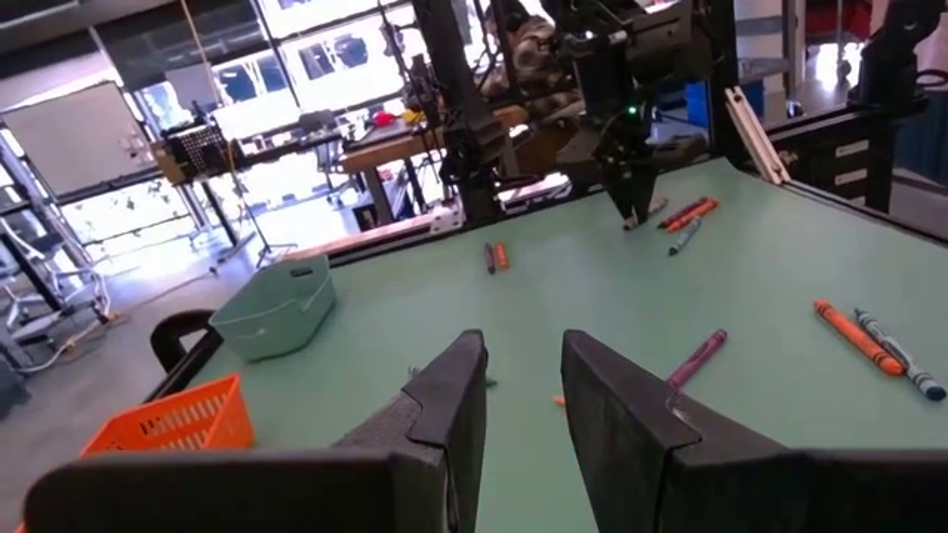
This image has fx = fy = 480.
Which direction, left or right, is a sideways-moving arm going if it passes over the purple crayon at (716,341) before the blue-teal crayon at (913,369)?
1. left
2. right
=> 2
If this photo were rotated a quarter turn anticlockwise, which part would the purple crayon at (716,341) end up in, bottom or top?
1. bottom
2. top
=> 2
